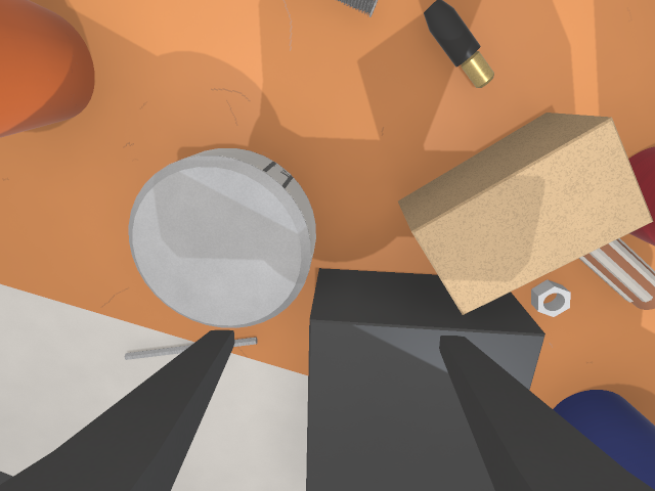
### Verify: the nut @ (556, 303) has smaller depth from the camera than the spot at pixel (268, 163). (yes/no)
No

### please estimate depth for the plug @ (457, 42)
Give it in cm. Tell me briefly.
From the lens, the plug @ (457, 42) is about 15.8 centimetres away.

### how far is it the plug @ (457, 42) to the nut @ (556, 303)
Give it in cm. Use a full sentence.
The nut @ (556, 303) lies at a distance from the plug @ (457, 42) of about 14.3 centimetres.

### From where this photo was taken, how far away is the box @ (526, 207)? Give it in cm. Tell me briefly.
From the lens, the box @ (526, 207) is about 14.4 centimetres away.

### Find the depth of the screwdriver @ (624, 273). Give it in cm. Use a full sentence.
Looking through the camera, the screwdriver @ (624, 273) is about 18.3 centimetres away.

### Order the can @ (223, 237) and the spot at pixel (236, 440) by distance to the camera: which is closest? Use a full sentence.
Measured from the camera, the closer of the can @ (223, 237) and the spot at pixel (236, 440) is the can @ (223, 237).

